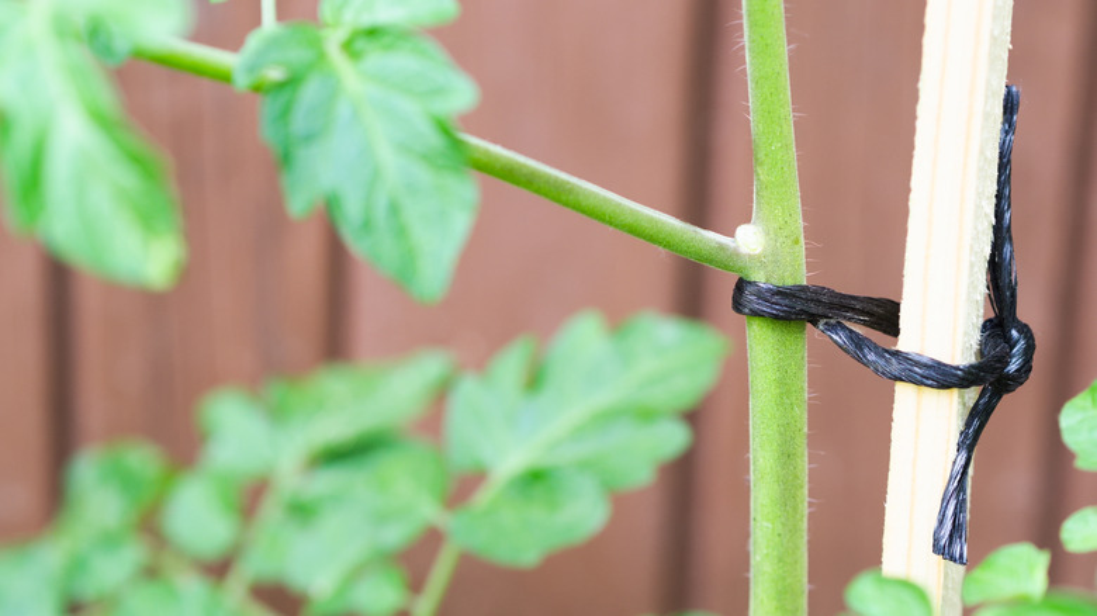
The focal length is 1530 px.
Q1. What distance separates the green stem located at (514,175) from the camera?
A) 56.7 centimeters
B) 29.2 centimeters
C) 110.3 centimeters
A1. B

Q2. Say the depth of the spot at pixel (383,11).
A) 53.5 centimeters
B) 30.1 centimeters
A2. B

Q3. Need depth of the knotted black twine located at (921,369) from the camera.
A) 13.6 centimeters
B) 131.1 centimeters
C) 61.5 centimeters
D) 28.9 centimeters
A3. D

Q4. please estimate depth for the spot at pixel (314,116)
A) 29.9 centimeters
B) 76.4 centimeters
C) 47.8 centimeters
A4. A

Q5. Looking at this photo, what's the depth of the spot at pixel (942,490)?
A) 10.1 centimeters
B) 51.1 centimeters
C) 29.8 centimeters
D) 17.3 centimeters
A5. C

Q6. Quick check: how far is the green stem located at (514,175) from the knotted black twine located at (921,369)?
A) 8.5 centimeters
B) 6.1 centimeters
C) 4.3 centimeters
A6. A

